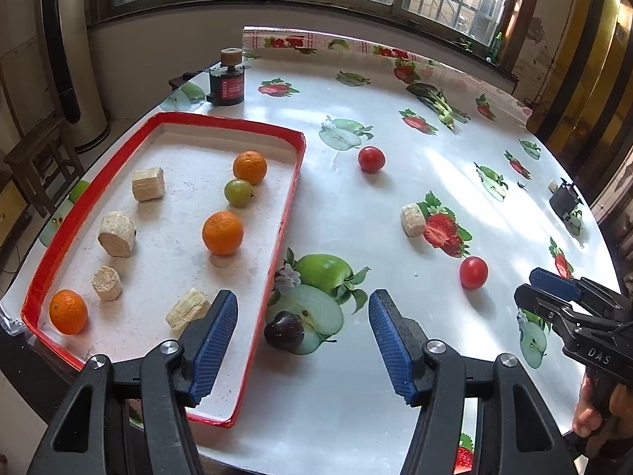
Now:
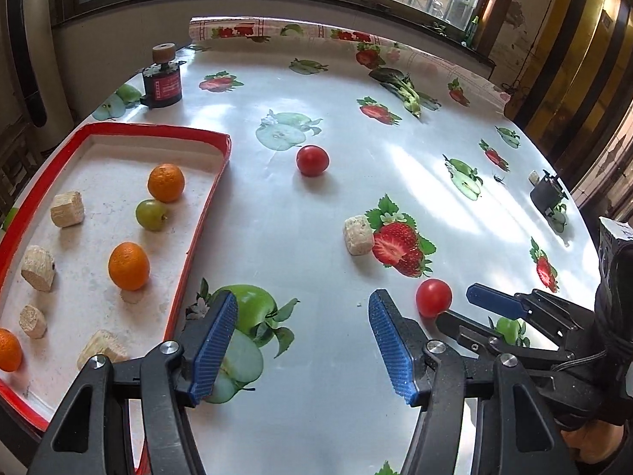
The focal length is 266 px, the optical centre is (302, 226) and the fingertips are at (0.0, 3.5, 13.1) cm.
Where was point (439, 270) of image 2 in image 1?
[475, 254]
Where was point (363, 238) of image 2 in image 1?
[419, 221]
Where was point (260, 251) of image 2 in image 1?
[335, 229]
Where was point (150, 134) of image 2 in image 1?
[224, 126]
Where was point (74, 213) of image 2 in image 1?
[158, 187]
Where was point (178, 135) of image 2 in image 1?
[253, 129]
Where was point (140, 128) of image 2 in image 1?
[215, 120]
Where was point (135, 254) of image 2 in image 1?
[234, 220]
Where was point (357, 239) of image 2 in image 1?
[413, 221]
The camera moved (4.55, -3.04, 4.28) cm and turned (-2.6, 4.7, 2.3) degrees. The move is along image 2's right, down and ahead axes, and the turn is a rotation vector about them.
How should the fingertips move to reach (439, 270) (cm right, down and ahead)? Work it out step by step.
Same point in image 1: (475, 254)
Lens distortion: large, but it mostly cancels out here
Corrected for the turn = (475, 254) rotated by (2.6, -4.7, -2.3) degrees = (446, 235)
Shift in y = 235 - 270 = -35 px
Pixels from centre = 235 - 226 = 9 px
Depth = (focal length * move down - pixels from centre * move ahead) / shift = (266 * (-3.04) - 9 * 4.28) / (-35) = (-808.64 - 38.52) / (-35) = -847.16 / (-35) = 24.2 cm
Right of the camera: about 14.0 cm
Down from the camera: about 4.6 cm
Offset = (right, down, depth) - fingertips = (14.0, 4.6, 24.2) - (0.0, 3.5, 13.1) = (14.0, 1.1, 11.1) cm
Between the fingers? no
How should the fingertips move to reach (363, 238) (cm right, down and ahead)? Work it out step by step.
Same point in image 1: (419, 221)
Lens distortion: small
Corrected for the turn = (419, 221) rotated by (2.6, -4.7, -2.3) degrees = (394, 205)
Shift in y = 205 - 238 = -33 px
Pixels from centre = 205 - 226 = -21 px
Depth = (focal length * move down - pixels from centre * move ahead) / shift = (266 * (-3.04) - (-21) * 4.28) / (-33) = (-808.64 - (-89.88)) / (-33) = -718.76 / (-33) = 21.8 cm
Right of the camera = (x - centre x) * depth / focal length = (363 - 302) * 21.8 / 266 = 5.0 cm
Down from the camera = (y - centre y) * depth / focal length = (238 - 226) * 21.8 / 266 = 1.0 cm
Offset = (right, down, depth) - fingertips = (5.0, 1.0, 21.8) - (0.0, 3.5, 13.1) = (5.0, -2.5, 8.7) cm
Between the fingers? no
